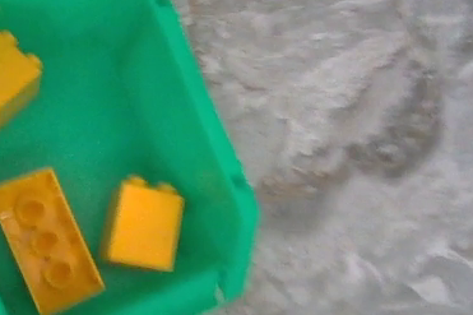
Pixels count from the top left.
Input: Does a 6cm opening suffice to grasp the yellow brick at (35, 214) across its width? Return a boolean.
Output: True
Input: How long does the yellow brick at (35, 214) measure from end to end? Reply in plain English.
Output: From one end to the other, the yellow brick at (35, 214) is roughly 6.5cm.
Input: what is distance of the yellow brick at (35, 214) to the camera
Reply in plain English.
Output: The picture puts the yellow brick at (35, 214) at a depth of 23.8cm.
